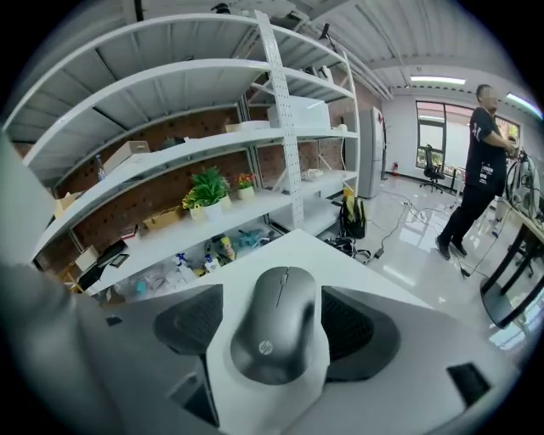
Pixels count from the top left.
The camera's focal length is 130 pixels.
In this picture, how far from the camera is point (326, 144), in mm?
1825 millimeters.
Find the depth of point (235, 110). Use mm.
1011 millimeters.
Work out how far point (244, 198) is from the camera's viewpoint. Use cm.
98.6 centimeters.
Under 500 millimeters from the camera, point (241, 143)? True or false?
False.
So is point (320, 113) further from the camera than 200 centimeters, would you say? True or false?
False.
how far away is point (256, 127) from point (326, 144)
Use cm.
168.9 centimeters.
